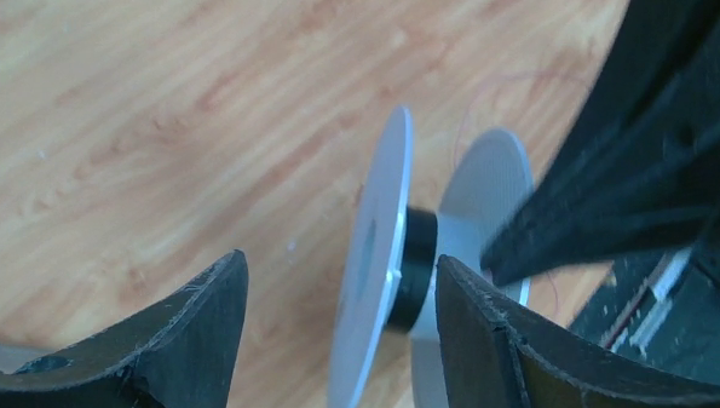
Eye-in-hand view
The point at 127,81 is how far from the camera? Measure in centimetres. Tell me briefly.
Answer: The point at 127,81 lies at roughly 45.8 centimetres from the camera.
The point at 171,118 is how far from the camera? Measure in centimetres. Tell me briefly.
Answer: Seen from the camera, the point at 171,118 lies at a depth of 45.3 centimetres.
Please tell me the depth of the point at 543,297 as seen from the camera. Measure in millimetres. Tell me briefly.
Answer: In camera coordinates, the point at 543,297 has a depth of 454 millimetres.
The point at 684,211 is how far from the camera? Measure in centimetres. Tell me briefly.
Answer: Relative to the camera, the point at 684,211 sits at a depth of 19.0 centimetres.
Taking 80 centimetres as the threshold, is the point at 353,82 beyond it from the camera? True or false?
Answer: false
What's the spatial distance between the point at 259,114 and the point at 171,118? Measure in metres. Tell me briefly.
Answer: Taking depth into account, the point at 259,114 and the point at 171,118 are 0.077 metres apart.
